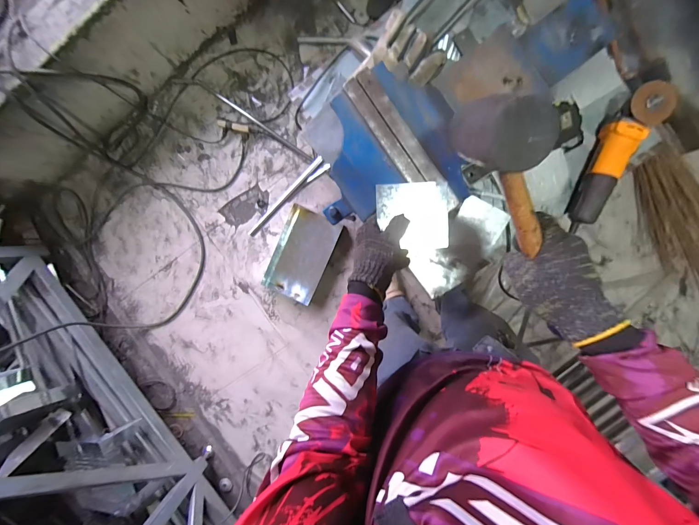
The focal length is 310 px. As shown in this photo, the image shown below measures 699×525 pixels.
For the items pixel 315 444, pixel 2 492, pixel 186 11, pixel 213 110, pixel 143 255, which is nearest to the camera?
pixel 315 444

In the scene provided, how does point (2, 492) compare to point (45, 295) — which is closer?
point (2, 492)

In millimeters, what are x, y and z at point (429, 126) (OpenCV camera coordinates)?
(124, -210, 479)

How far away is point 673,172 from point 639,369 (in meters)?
1.215

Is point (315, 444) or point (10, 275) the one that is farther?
point (10, 275)

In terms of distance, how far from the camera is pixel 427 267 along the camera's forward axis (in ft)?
2.466

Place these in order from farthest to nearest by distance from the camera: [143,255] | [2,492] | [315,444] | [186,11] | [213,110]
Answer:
[143,255], [213,110], [186,11], [2,492], [315,444]

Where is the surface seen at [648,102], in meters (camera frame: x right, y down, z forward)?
(0.569, -0.305, 0.589)

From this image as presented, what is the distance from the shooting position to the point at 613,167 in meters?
0.641

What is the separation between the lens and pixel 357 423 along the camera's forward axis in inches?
14.36

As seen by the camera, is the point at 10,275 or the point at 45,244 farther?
the point at 45,244

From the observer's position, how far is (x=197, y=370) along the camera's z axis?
4.643 feet

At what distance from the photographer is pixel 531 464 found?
23.2 centimetres

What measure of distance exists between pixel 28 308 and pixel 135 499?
0.851 meters

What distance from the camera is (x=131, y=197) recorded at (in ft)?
4.322

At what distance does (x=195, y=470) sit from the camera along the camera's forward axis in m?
1.292

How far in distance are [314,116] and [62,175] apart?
1316mm

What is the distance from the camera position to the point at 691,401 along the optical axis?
0.887 feet

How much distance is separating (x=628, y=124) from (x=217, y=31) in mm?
1348

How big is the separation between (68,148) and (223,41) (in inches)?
29.41

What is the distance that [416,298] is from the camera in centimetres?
130.1

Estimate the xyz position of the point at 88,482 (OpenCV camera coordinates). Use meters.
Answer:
(-0.853, 0.720, 1.008)

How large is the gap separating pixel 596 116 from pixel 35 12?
61.16 inches
